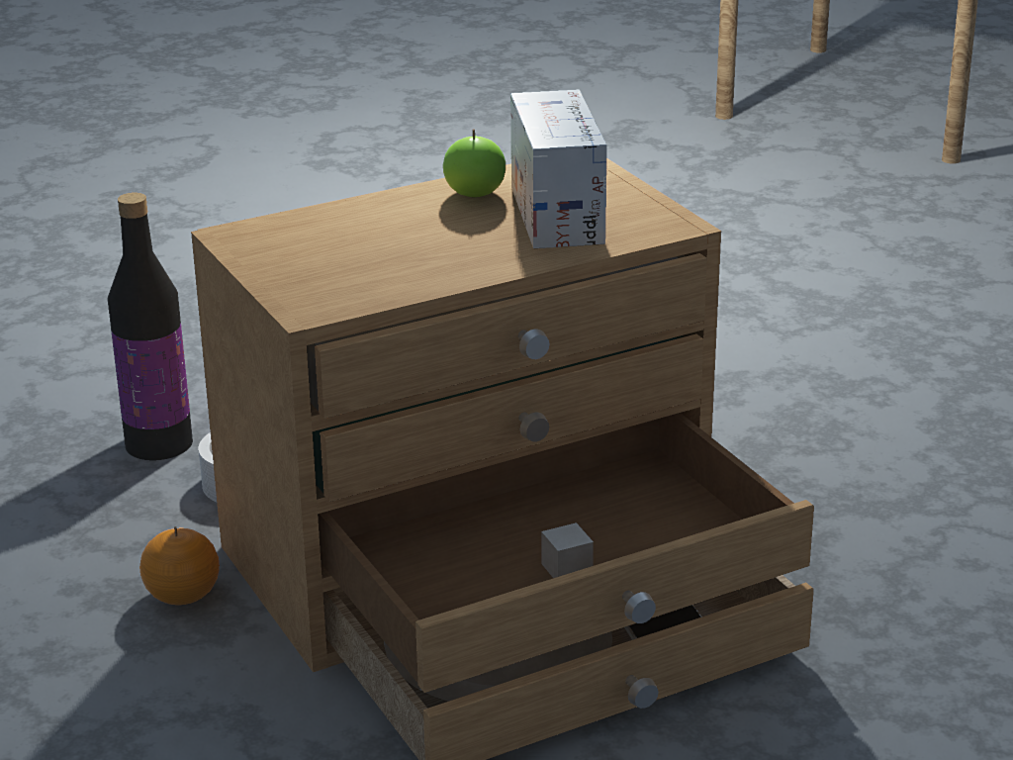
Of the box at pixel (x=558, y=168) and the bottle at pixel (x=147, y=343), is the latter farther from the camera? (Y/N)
Y.
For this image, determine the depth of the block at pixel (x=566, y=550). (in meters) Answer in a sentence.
The block at pixel (x=566, y=550) sits about 1.73 m away.
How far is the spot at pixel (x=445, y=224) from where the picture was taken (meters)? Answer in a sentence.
I'd estimate 1.83 m.
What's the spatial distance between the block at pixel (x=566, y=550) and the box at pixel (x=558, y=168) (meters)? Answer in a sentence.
I'd say 0.35 m.
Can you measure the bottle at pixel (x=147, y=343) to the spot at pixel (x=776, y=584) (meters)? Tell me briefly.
Roughly 0.73 m.
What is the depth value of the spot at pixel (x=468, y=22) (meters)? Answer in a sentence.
Its depth is about 3.53 m.
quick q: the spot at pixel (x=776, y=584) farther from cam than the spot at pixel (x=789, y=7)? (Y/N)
N.
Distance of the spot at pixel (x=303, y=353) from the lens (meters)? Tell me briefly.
1.65 m, roughly.
